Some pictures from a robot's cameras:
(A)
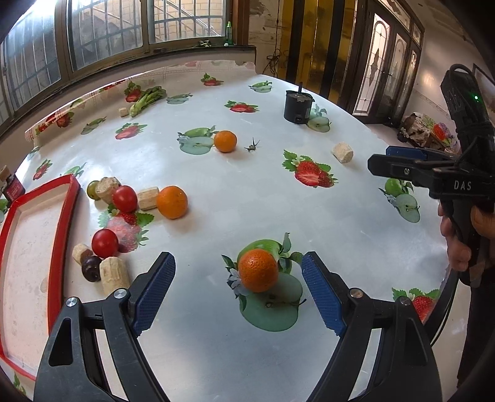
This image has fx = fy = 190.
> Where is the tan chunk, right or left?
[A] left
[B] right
[A]
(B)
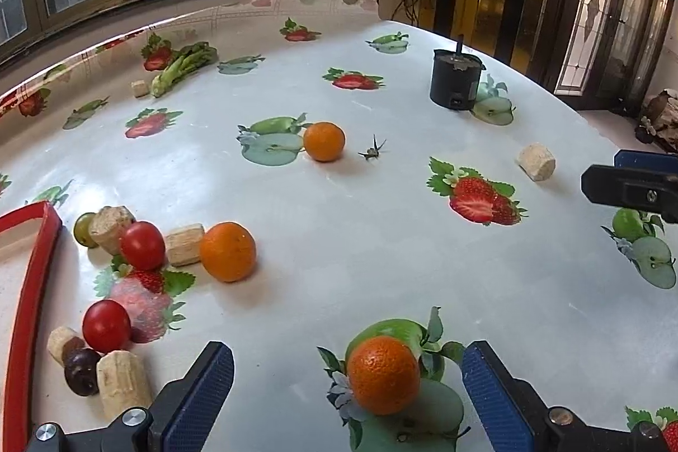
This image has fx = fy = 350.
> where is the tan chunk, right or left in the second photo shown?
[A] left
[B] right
[A]
